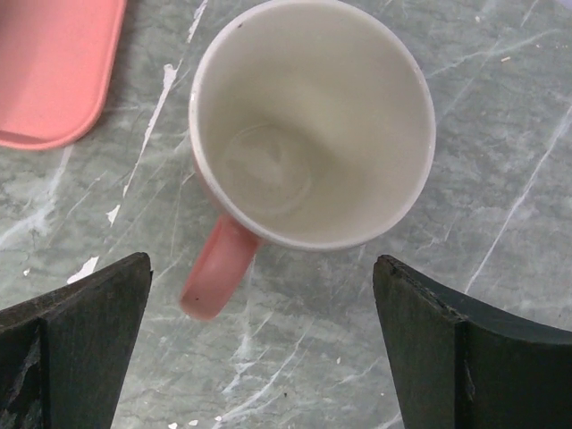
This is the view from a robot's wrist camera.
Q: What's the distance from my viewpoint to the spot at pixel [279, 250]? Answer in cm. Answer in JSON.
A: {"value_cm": 22.2}
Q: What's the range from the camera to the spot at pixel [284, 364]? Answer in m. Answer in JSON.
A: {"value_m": 0.220}
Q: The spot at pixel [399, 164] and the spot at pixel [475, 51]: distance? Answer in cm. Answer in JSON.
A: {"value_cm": 17.2}
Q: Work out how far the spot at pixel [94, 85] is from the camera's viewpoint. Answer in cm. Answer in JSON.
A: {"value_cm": 20.0}
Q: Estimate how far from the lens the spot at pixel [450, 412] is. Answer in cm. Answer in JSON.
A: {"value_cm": 8.2}
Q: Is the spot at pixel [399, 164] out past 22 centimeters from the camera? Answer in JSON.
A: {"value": false}
